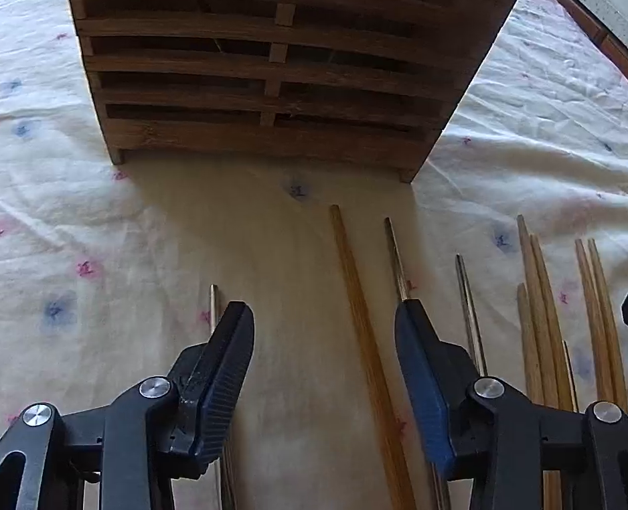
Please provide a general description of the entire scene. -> A dark gripper with two fingers is positioned above a pale cloth decorated with pink and blue floral marks. Several slender wooden and metallic sticks lie on the cloth, mostly towards the right. A brown slatted wooden object stands at the top of the view.
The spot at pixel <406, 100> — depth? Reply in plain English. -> The z-distance from the camera to the spot at pixel <406, 100> is 5.9 inches.
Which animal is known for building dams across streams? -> The beaver
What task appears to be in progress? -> Picking up slender sticks
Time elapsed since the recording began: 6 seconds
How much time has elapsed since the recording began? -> Six seconds have elapsed since the recording began.
